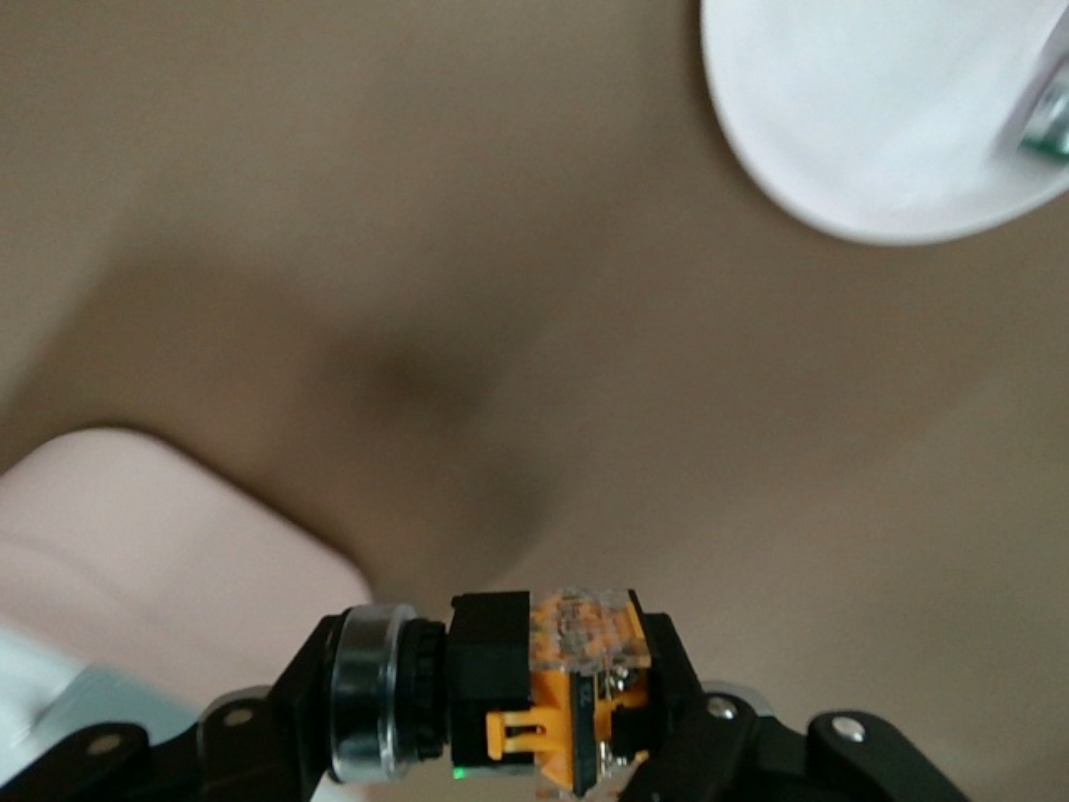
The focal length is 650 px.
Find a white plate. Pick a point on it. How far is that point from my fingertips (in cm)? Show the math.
Where the fingertips would meet: pixel (495, 639), depth ~ 16.4 cm
White plate: pixel (874, 116), depth ~ 25.2 cm
Ahead = object depth - fingertip depth = 25.2 - 16.4 = 8.8 cm
Right of the fingertips ~ 14.3 cm
Down from the fingertips ~ -17.3 cm
Total distance = sqrt(ahead**2 + right**2 + down**2) = sqrt(8.8**2 + 14.3**2 + (-17.3)**2) = 24.1 cm
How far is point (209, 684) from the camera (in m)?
0.24
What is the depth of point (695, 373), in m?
0.32
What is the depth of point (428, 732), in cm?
12.5
